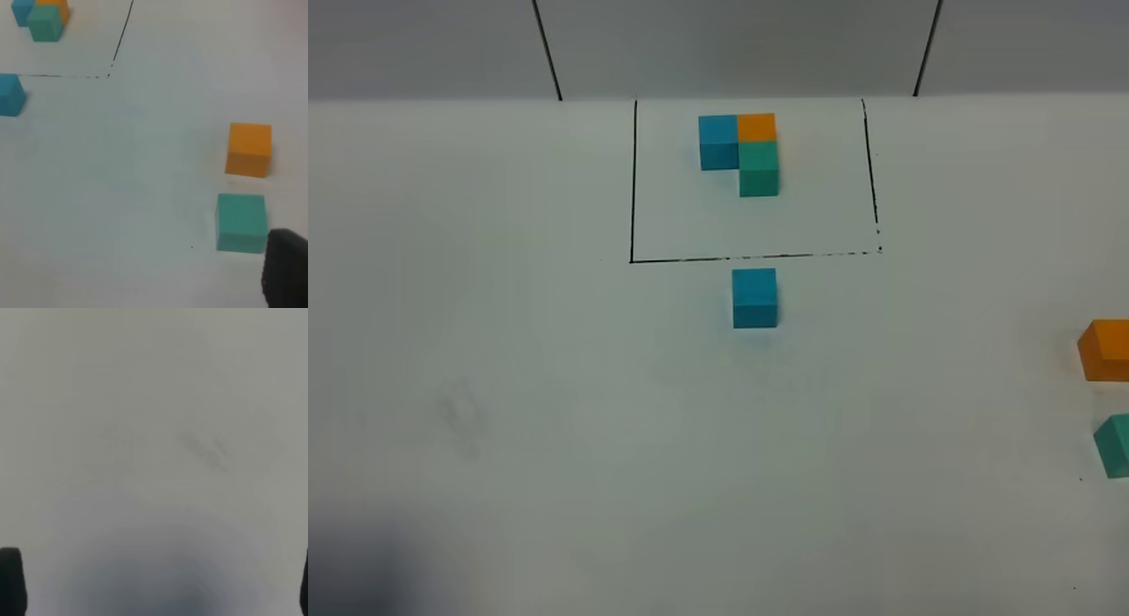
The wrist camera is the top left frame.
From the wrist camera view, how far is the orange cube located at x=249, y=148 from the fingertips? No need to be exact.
12 in
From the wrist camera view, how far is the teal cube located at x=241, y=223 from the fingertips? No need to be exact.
10 in
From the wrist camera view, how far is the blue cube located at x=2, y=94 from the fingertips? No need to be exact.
16 in
